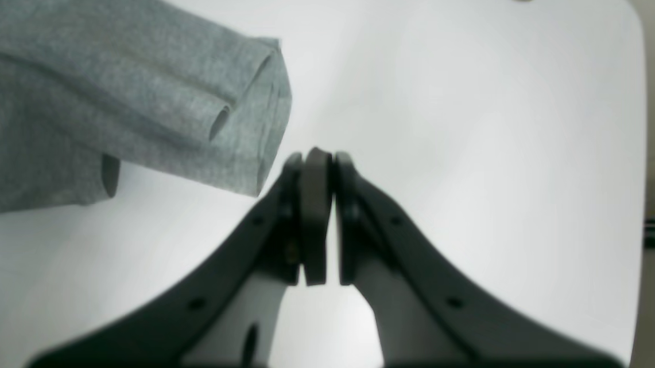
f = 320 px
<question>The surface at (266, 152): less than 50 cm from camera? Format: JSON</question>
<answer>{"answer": true}</answer>
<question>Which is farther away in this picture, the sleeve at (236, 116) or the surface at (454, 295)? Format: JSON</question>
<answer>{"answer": "sleeve at (236, 116)"}</answer>
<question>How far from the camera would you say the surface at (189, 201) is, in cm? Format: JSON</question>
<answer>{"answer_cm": 26.5}</answer>
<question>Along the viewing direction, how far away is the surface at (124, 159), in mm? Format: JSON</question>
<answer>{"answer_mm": 256}</answer>
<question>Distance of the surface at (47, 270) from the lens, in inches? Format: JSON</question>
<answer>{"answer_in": 9.2}</answer>
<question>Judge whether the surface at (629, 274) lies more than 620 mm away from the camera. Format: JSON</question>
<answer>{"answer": false}</answer>
